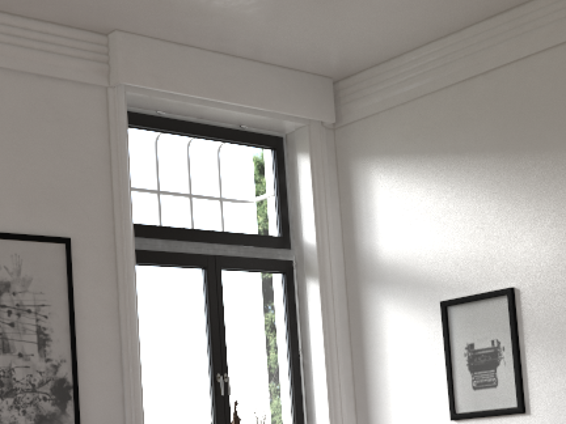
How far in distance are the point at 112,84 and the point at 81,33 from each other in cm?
35

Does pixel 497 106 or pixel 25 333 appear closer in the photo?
pixel 25 333

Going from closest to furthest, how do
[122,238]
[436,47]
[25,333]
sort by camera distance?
[25,333]
[122,238]
[436,47]

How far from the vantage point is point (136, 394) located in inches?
287

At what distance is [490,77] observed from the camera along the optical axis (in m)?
7.68

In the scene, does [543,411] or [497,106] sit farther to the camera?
[497,106]

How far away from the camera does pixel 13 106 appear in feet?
23.7

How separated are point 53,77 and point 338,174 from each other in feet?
7.62

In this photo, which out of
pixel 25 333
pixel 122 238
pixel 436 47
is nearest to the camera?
pixel 25 333

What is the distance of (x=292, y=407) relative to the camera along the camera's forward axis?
841cm

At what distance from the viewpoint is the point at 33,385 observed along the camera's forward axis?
688cm

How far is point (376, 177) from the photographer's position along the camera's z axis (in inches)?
333

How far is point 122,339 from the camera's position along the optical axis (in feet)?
24.0

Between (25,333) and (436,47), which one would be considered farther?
(436,47)

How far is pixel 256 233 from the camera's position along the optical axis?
8551mm

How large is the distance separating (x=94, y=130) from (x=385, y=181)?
2099mm

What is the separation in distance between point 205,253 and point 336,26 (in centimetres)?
180

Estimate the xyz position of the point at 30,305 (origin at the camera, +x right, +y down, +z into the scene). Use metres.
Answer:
(-1.47, 0.56, 6.98)

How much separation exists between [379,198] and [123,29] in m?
2.13

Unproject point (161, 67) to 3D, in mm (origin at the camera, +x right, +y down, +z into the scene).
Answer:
(-772, -928, 7782)

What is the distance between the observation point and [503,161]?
7521mm

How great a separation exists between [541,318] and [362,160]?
205cm

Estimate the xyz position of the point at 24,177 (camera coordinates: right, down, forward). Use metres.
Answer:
(-1.52, -0.19, 7.15)
